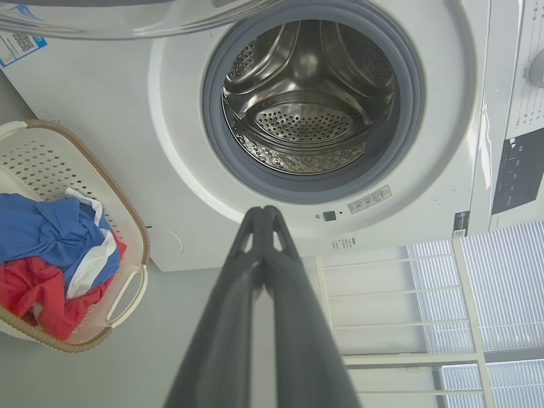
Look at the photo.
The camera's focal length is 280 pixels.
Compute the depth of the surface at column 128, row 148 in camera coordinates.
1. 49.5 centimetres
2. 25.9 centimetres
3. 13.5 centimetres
1
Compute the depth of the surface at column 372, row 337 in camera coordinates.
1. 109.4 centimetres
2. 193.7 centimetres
2
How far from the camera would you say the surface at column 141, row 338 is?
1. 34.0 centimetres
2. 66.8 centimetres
2
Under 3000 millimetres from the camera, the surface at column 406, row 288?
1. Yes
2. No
1
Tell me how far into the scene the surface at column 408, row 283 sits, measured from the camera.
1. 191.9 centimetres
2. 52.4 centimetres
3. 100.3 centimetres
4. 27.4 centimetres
1
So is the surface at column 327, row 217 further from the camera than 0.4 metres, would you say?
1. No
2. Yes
2
